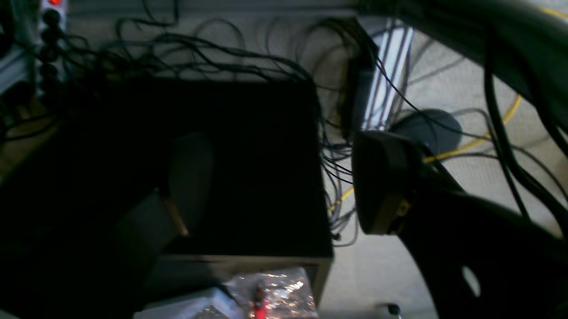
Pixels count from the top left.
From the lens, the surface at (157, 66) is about 60.3 centimeters away.
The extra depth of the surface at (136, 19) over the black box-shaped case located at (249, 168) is 17.8 centimeters.
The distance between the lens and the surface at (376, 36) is 52.0 centimeters.
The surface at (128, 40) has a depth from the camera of 56.6 centimeters.
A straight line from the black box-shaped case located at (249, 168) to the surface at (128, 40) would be 48.7 centimeters long.
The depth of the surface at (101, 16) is 51.0 centimeters.
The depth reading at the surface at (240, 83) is 60.6 centimeters.
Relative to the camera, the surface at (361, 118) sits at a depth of 62.5 centimeters.
